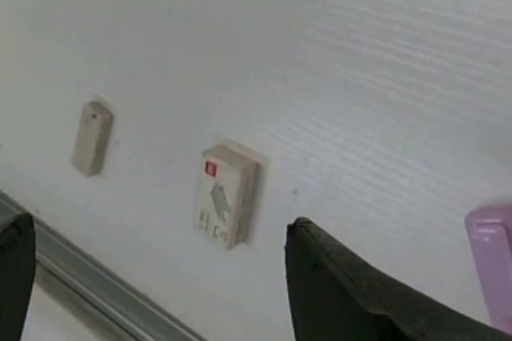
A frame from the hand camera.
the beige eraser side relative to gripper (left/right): Left
